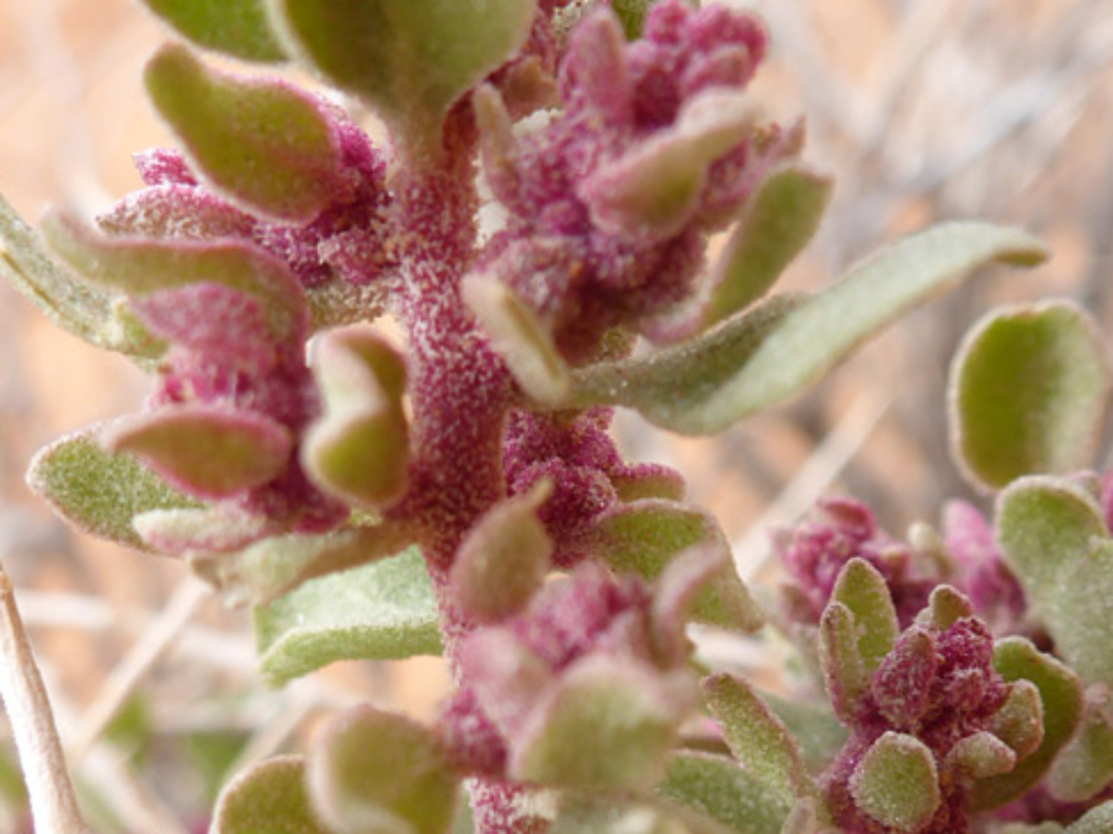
<question>What width must the gripper clear to close on the pink flower head at (631, 167) (mm)?</question>
<answer>9</answer>
<question>Estimate depth: the pink flower head at (631, 167). (Unit: mm)</question>
<answer>79</answer>
<question>If I'm looking through this camera, how far away is the green leaf at (798, 332) (mm)?</question>
<answer>81</answer>
